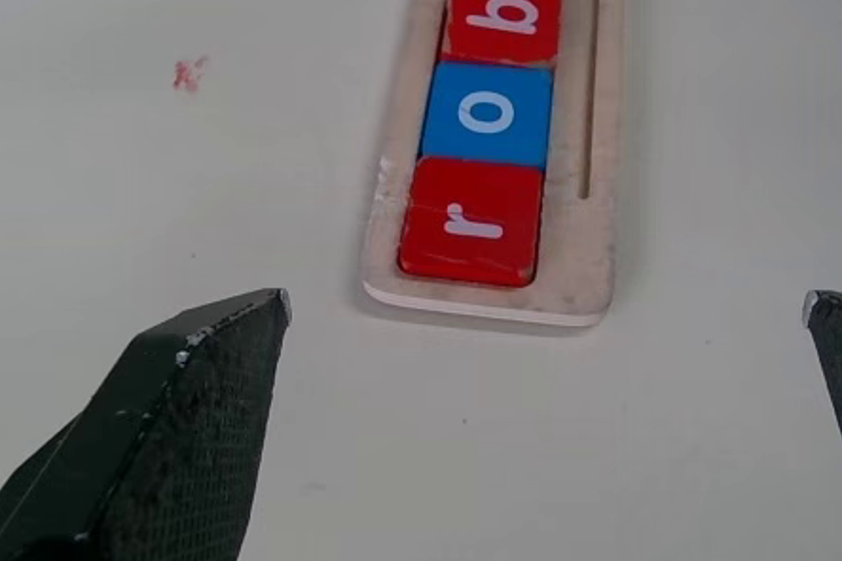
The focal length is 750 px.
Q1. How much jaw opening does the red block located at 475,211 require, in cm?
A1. 3.1 cm

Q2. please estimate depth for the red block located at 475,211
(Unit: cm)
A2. 17.9 cm

